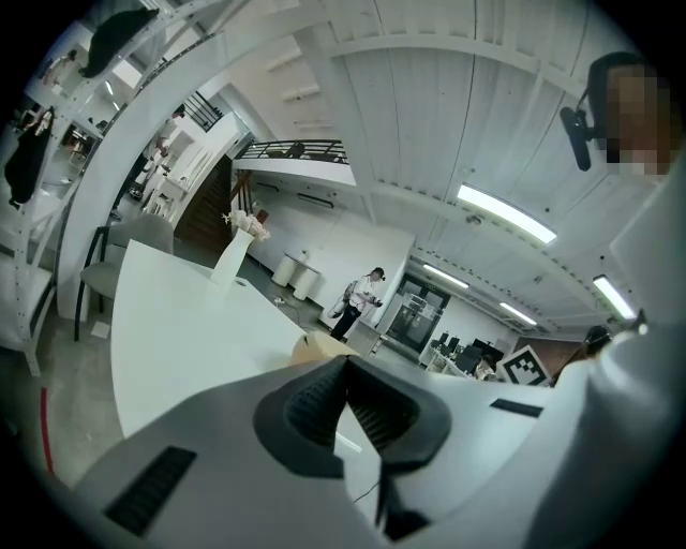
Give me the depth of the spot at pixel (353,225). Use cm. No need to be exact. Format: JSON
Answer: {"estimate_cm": 378}
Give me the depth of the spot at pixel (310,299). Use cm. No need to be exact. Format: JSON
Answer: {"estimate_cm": 366}
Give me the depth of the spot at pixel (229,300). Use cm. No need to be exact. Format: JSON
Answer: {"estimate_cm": 49}
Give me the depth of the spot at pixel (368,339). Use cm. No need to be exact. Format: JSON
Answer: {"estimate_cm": 225}
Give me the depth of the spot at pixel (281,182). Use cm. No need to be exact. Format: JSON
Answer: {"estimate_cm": 429}
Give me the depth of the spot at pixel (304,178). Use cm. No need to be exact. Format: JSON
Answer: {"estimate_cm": 319}
